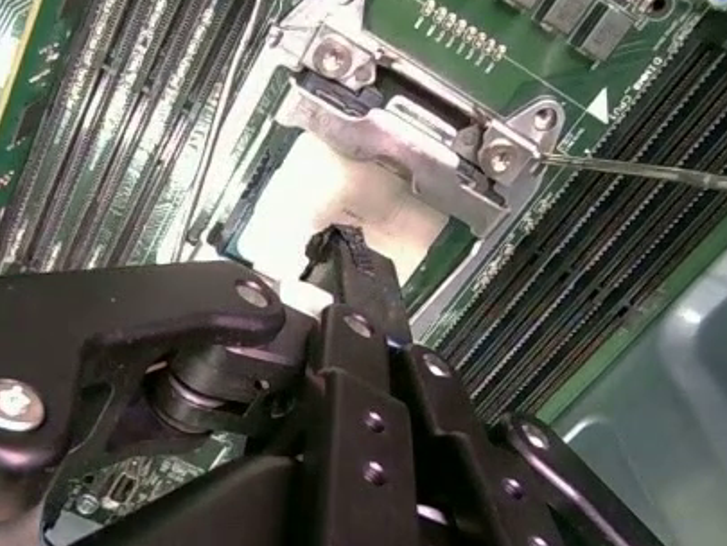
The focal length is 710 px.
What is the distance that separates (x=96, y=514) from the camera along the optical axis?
0.235 meters

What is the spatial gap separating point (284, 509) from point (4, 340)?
0.038 metres

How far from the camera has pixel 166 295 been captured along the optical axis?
0.337ft

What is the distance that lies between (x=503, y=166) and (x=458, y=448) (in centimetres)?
9.4

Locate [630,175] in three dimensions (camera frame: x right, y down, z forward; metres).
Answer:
(0.066, -0.024, 0.184)

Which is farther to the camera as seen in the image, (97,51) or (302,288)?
(97,51)

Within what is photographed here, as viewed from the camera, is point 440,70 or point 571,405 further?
point 571,405

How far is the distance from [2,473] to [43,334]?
2.1 centimetres

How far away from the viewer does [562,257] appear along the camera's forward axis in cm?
19.4

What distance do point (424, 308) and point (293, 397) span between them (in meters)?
0.090

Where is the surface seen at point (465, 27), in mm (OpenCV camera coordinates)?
(23, -55, 169)

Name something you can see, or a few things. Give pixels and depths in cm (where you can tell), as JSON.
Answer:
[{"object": "cpu", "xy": [284, 198], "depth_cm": 17.7}, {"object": "thin socket lever", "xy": [675, 175]}]

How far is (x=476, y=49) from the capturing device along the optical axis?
0.561ft

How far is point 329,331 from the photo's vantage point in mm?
118

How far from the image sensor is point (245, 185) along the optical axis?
0.179m

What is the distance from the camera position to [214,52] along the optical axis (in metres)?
0.166

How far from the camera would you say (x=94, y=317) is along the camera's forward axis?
9.0cm

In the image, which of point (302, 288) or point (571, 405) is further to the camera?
point (571, 405)
